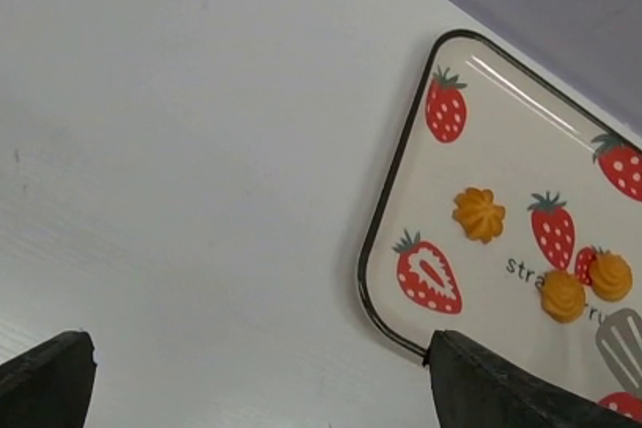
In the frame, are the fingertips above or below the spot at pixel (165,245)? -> below
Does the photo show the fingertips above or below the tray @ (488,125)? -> below
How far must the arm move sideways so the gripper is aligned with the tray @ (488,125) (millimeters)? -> right by 168 mm
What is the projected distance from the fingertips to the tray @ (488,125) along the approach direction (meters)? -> 0.314 m
